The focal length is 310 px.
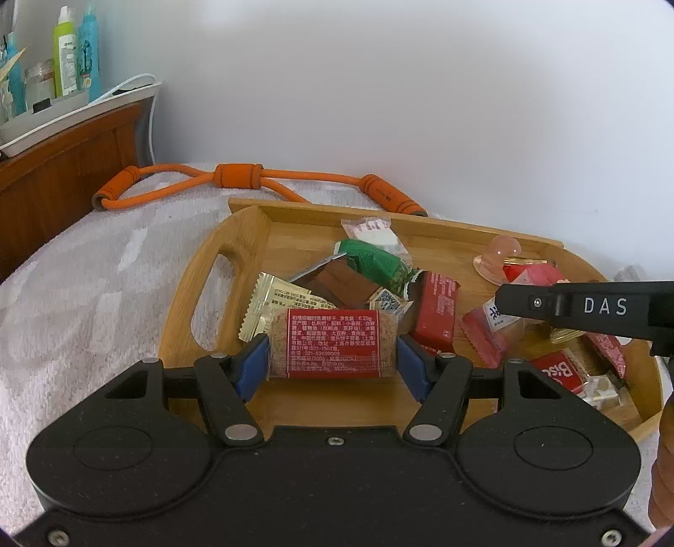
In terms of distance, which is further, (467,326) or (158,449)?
(467,326)

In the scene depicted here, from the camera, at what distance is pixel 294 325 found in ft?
0.485

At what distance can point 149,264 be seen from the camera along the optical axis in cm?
22.7

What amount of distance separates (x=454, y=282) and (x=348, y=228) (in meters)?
0.097

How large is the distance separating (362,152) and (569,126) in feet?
0.909

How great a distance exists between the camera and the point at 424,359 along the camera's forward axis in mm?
108

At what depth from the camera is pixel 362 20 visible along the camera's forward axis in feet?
0.956

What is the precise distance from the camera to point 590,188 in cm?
30.3

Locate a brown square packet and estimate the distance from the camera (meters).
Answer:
[337, 282], 0.190 meters

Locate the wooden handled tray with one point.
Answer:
(246, 247)

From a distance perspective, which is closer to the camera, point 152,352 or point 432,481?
point 432,481

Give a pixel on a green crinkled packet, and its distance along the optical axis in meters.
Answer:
(375, 264), 0.206 meters

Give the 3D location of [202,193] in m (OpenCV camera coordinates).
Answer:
(-0.155, -0.086, 0.340)

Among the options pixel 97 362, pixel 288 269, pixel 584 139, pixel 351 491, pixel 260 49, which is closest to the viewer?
pixel 351 491

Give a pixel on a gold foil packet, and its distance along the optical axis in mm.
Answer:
(269, 305), 167 mm

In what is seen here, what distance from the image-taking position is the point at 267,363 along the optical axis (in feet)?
0.437

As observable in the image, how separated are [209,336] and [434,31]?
37.8 cm

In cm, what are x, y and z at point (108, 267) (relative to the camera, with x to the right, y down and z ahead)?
(-19.5, 0.1, 22.1)

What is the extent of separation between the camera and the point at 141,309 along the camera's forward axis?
0.616 ft

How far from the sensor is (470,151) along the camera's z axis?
0.346 m

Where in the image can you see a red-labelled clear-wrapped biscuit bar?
(333, 348)

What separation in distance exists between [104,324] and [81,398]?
0.192 ft
